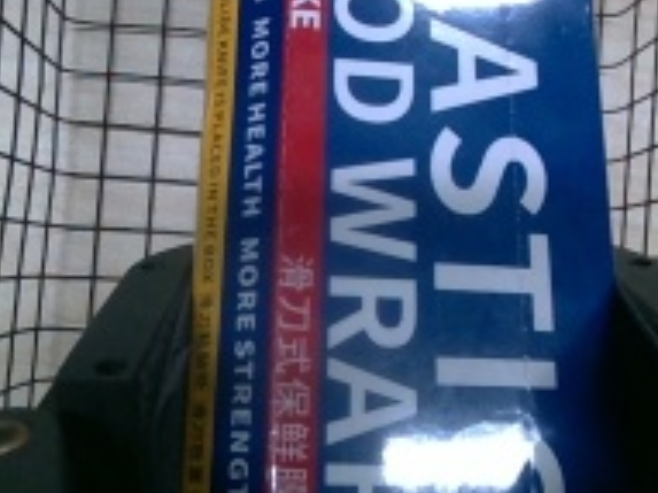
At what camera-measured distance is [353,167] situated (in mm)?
87

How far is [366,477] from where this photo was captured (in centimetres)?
7.8

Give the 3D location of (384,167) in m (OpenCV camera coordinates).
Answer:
(0.006, -0.009, 0.088)

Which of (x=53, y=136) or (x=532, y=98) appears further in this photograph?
(x=53, y=136)

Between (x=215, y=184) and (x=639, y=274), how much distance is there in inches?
2.07

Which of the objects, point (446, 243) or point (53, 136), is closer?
point (446, 243)

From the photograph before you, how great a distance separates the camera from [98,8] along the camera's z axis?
0.193 m

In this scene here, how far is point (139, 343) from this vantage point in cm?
7.6

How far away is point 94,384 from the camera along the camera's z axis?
70mm

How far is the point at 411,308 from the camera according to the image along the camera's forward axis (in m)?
0.084

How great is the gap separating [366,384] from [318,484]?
1.2cm

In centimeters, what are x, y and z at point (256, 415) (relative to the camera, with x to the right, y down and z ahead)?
(-0.8, 1.8, 8.0)

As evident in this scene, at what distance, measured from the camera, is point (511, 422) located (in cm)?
8.1

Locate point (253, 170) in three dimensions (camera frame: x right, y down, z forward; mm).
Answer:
(-9, -9, 87)

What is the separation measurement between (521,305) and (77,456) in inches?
1.97

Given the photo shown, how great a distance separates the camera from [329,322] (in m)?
0.083

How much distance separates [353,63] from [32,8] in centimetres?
13.3

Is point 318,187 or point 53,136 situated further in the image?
point 53,136

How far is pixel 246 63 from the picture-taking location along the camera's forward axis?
9.1cm

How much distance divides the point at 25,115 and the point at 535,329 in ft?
0.496

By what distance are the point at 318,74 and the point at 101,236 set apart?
119mm
